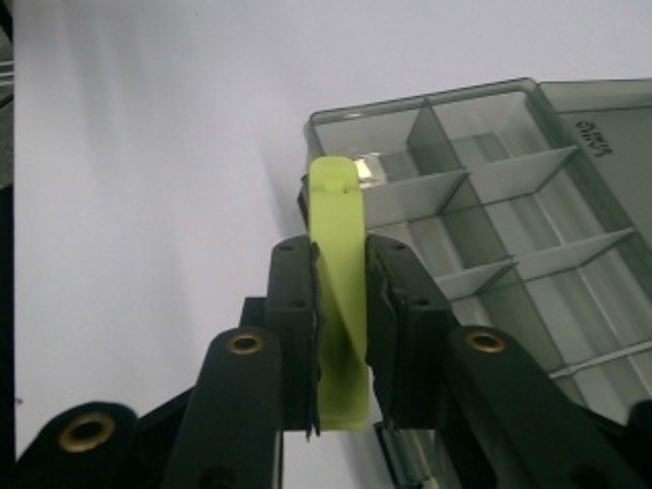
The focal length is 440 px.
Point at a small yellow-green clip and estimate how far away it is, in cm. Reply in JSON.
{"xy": [337, 219], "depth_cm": 9.2}
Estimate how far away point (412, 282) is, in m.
0.080
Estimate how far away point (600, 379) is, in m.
0.210
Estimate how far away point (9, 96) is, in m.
1.081
